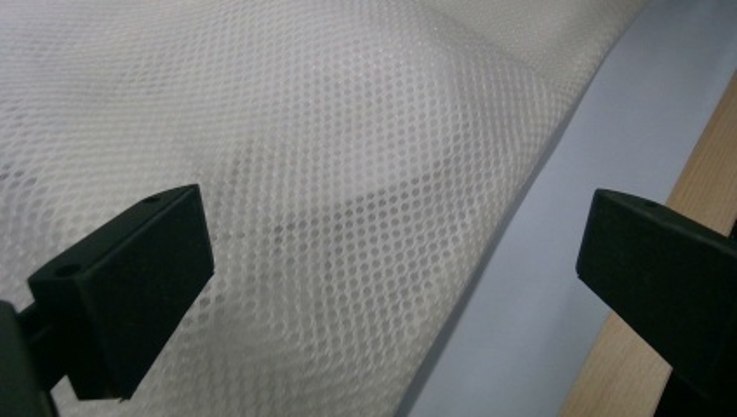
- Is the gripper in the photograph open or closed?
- The gripper is open.
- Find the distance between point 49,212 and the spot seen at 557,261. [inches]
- about 7.2 in
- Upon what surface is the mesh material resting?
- A smooth, pale bluish-grey surface.
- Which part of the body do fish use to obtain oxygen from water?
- Most fish use their gills to obtain oxygen from water.
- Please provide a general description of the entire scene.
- A piece of whitish mesh fabric with many small holes covers much of the view and lies over a smooth, pale surface. A strip with a light wood grain is visible along the right side. Two dark gripper fingers extend into the view from the left and right, with a gap between them.
